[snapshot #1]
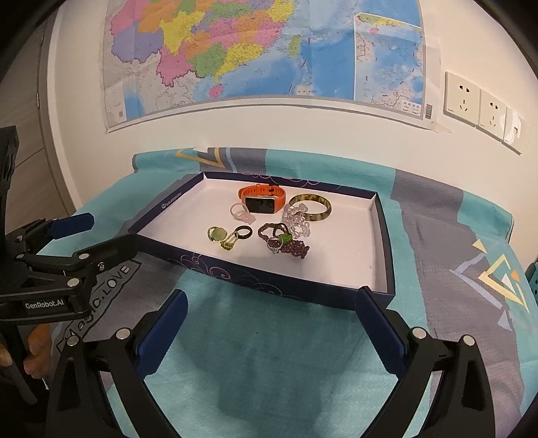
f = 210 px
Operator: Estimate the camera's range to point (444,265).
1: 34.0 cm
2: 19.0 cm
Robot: 2: 19.0 cm
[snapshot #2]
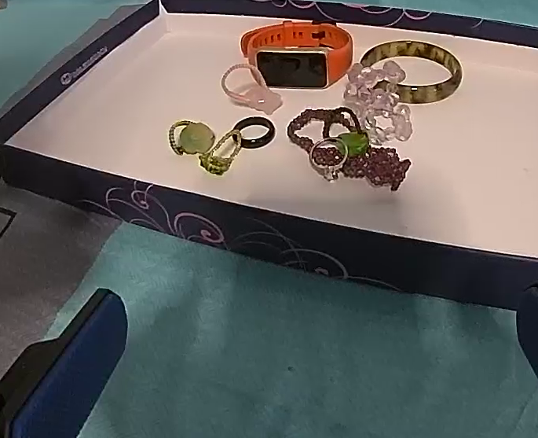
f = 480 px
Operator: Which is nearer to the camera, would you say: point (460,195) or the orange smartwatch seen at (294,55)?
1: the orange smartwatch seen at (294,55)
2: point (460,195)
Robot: 2: point (460,195)
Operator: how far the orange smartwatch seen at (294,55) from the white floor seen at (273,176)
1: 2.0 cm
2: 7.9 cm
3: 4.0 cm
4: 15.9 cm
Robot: 2: 7.9 cm
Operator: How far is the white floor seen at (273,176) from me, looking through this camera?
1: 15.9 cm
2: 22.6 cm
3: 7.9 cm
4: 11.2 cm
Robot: 2: 22.6 cm
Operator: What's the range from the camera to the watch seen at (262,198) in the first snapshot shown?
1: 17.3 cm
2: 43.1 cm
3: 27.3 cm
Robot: 3: 27.3 cm
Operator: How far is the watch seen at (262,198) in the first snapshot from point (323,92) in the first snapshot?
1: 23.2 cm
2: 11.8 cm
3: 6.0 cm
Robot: 1: 23.2 cm
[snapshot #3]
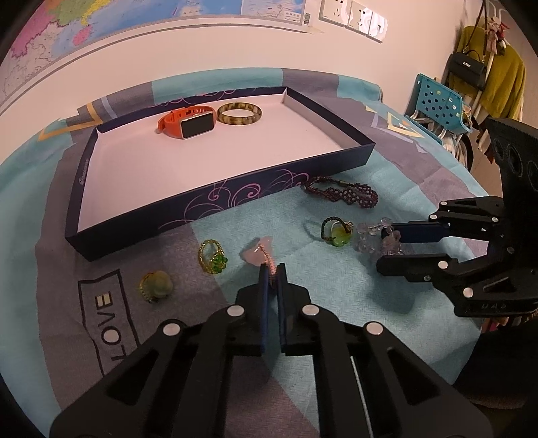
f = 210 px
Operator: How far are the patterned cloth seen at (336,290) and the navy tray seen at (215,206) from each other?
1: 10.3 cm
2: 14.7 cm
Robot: 1: 10.3 cm
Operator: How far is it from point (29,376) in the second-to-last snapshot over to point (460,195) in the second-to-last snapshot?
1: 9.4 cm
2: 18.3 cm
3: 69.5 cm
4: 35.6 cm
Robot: 2: 18.3 cm
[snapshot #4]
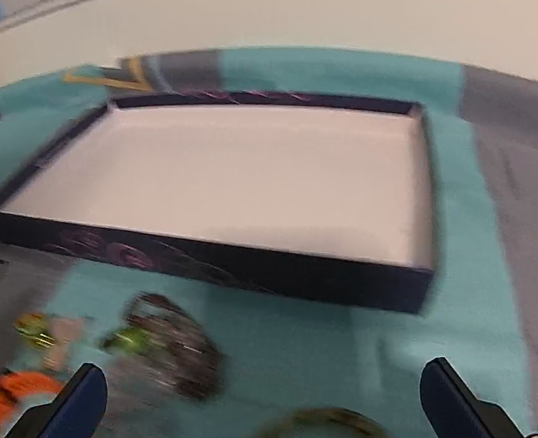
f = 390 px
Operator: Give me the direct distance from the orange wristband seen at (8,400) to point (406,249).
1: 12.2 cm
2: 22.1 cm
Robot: 2: 22.1 cm
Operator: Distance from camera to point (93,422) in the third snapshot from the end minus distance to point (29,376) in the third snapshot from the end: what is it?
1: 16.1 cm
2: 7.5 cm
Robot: 2: 7.5 cm
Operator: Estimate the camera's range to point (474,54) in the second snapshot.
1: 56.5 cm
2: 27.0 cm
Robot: 2: 27.0 cm
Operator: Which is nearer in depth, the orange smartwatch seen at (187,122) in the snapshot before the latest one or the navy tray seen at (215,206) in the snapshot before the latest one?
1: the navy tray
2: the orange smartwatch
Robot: 1: the navy tray
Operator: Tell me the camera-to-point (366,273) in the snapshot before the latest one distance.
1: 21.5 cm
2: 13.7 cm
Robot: 2: 13.7 cm
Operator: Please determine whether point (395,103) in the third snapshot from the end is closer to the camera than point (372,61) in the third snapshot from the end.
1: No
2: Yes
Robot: 2: Yes
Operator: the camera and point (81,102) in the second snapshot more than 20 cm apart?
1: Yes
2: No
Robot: 1: Yes
